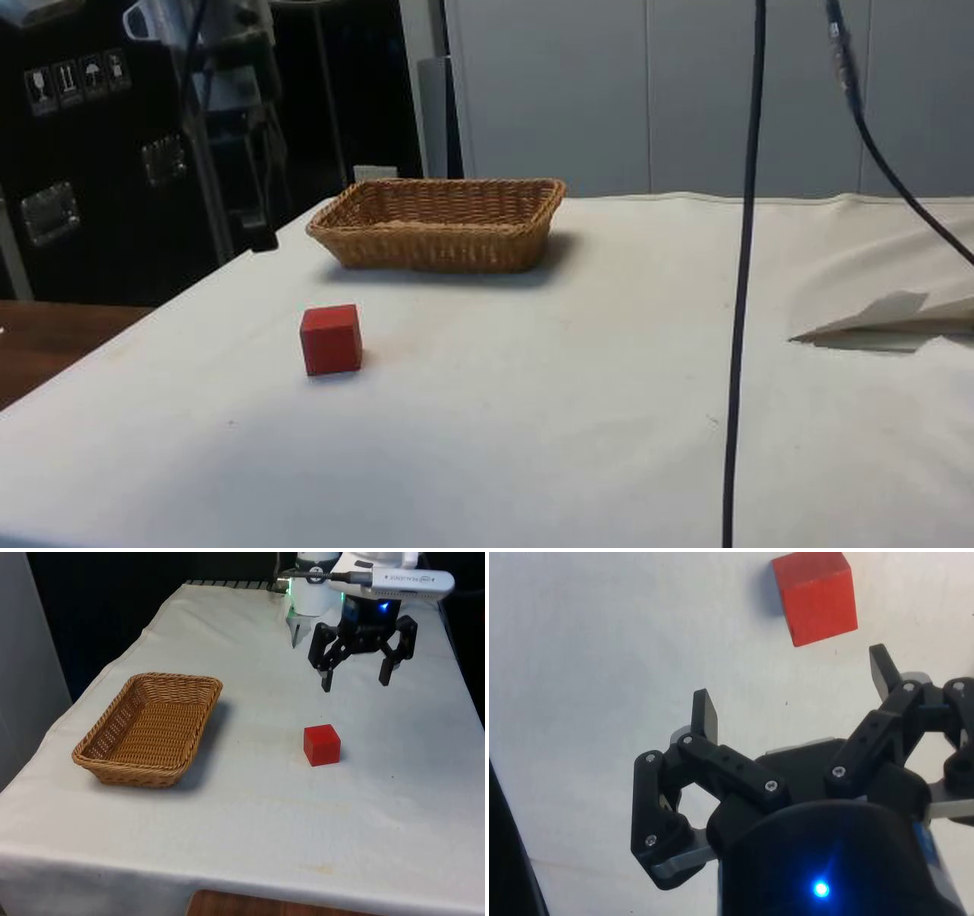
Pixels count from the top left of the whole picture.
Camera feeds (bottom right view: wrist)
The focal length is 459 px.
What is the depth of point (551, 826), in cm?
56.1
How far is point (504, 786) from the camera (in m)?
0.51
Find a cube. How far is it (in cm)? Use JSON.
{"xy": [814, 596], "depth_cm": 32.3}
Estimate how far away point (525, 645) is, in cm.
39.0
